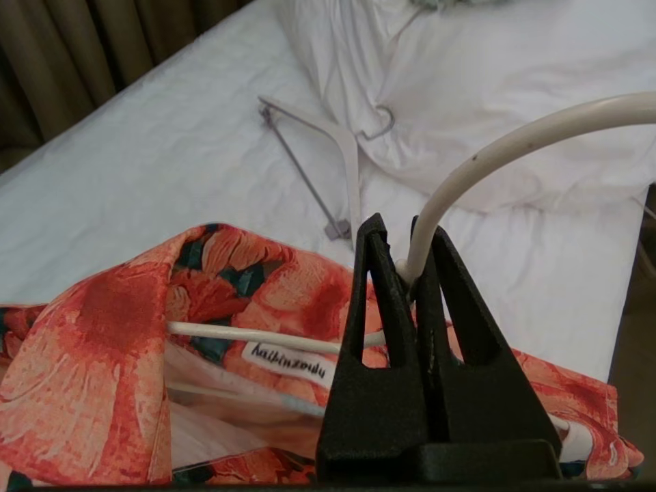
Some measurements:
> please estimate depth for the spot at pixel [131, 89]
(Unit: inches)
Approx. 40.6 inches
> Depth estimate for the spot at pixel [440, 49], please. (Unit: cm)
Approx. 82.4 centimeters
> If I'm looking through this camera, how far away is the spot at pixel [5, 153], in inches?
Approx. 63.9 inches
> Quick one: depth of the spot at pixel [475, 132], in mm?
Approx. 833 millimeters
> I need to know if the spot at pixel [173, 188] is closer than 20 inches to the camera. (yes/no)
No
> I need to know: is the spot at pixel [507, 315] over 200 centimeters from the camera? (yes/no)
No
